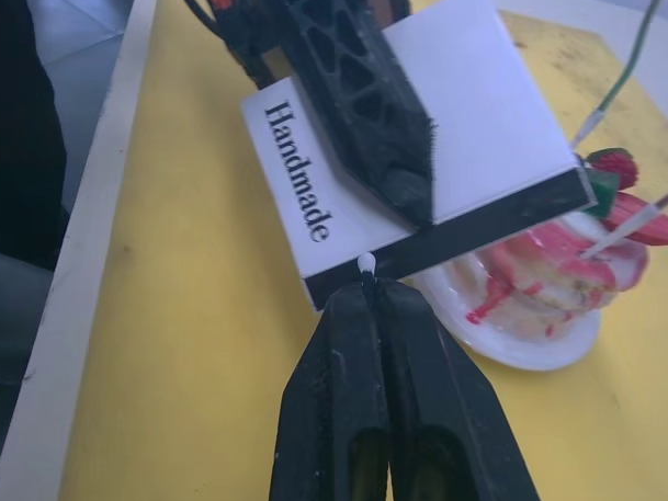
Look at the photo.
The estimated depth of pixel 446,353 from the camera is 6.9 centimeters.
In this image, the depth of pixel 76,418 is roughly 15.1 centimeters.
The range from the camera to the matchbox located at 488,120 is 11.7 centimeters.
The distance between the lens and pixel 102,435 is 15.0 centimeters.
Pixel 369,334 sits 7.2 centimeters from the camera.
